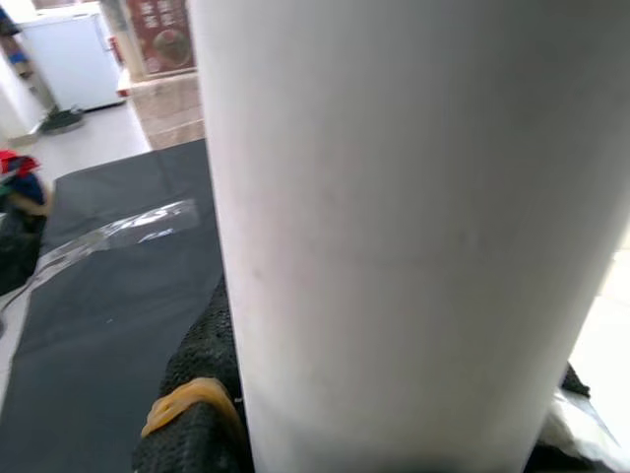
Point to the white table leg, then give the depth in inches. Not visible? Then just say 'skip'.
(395,227), 1.8 inches
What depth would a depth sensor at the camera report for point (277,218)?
2.0 inches
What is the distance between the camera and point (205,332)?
2.7 inches
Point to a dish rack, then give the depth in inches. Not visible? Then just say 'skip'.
skip
